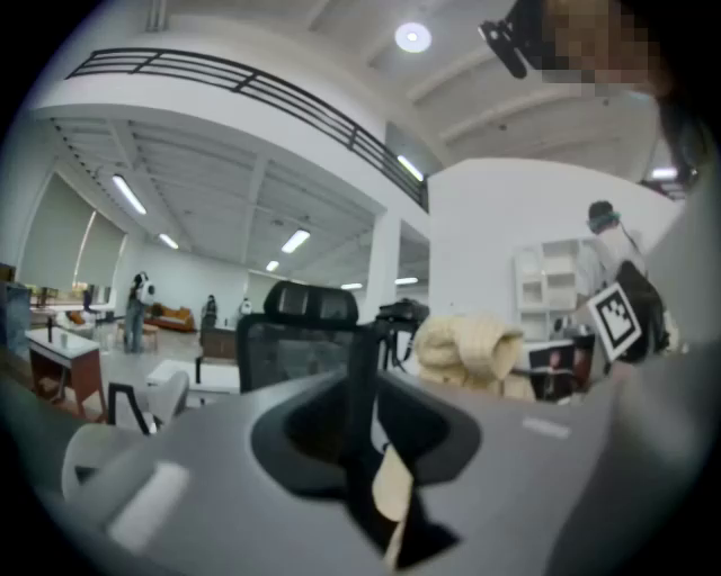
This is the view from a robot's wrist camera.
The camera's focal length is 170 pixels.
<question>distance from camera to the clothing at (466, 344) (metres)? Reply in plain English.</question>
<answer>The photo places the clothing at (466, 344) at a depth of 0.11 m.</answer>
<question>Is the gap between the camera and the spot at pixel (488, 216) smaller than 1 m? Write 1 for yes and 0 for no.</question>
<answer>0</answer>
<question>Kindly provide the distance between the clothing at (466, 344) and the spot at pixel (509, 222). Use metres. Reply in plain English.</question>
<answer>A straight line from the clothing at (466, 344) to the spot at pixel (509, 222) would be 2.54 m long.</answer>
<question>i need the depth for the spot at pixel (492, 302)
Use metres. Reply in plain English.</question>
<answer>In this image, the depth of the spot at pixel (492, 302) is roughly 1.74 m.</answer>
